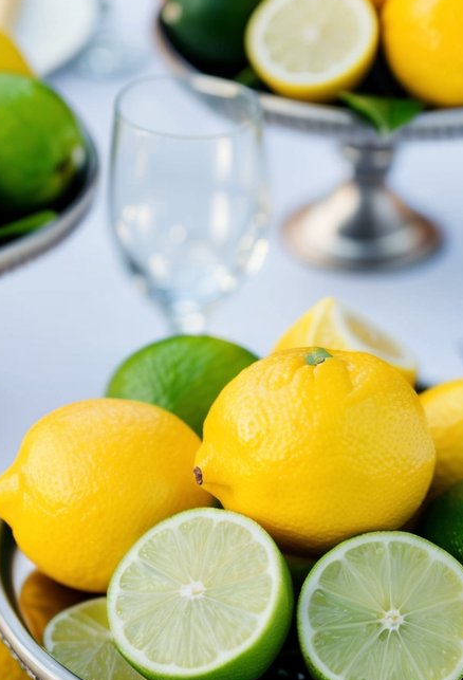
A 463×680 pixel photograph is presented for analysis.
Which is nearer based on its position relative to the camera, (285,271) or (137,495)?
(137,495)

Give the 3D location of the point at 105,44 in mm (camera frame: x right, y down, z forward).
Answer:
(-116, -271, 1251)

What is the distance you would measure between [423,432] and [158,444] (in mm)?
109

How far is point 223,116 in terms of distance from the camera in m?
0.88

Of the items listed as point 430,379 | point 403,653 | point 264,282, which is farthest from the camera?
point 264,282

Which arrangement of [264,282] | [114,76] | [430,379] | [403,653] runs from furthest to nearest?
[114,76]
[264,282]
[430,379]
[403,653]

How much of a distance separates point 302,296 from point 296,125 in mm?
137

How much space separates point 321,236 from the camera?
107 centimetres

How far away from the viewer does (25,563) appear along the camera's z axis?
0.64 metres

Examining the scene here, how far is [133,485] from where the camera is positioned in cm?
56

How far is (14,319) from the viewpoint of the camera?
986mm

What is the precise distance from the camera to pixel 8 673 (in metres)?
0.62

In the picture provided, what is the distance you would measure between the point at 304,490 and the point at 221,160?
13.1 inches

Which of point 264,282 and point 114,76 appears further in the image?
point 114,76

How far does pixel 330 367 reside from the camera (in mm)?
542

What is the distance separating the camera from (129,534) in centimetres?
56

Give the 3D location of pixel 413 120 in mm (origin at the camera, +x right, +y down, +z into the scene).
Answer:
(122, -148, 920)

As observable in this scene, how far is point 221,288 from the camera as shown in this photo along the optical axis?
877 millimetres

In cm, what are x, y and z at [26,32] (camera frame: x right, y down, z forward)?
(-19, -28, 126)

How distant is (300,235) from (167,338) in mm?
438

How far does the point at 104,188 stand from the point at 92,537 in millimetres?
585

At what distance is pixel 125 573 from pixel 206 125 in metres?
0.48
